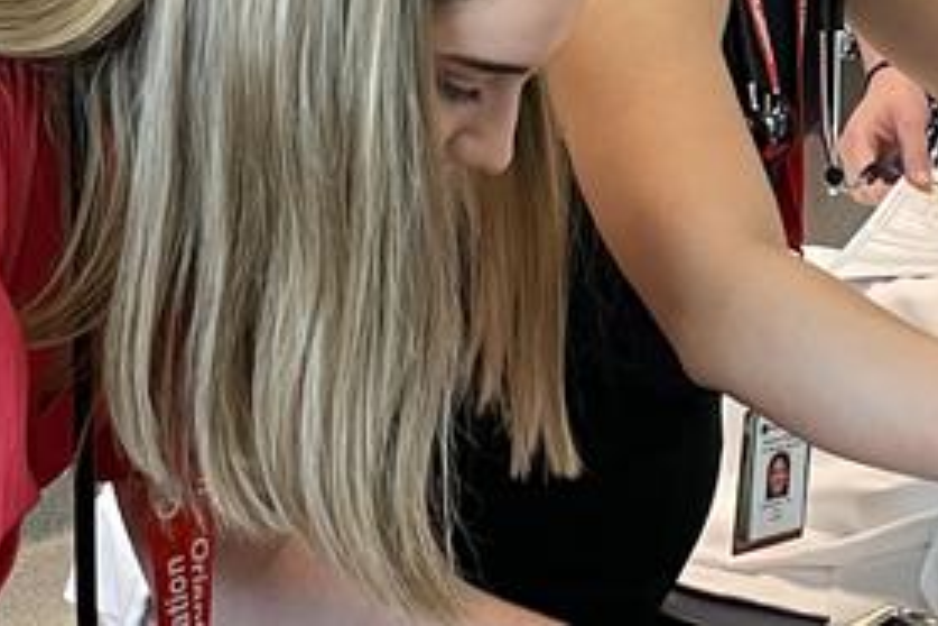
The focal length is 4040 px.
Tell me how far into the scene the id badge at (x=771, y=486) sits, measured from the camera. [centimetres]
273.8 centimetres
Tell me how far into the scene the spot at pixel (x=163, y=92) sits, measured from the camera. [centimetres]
208.1 centimetres
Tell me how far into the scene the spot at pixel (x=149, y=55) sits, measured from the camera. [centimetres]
208.4 centimetres
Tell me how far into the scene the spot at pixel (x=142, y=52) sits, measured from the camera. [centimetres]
209.2 centimetres
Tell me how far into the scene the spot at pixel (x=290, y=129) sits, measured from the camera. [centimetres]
208.6 centimetres
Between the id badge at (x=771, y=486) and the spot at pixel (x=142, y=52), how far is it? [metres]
0.782 metres
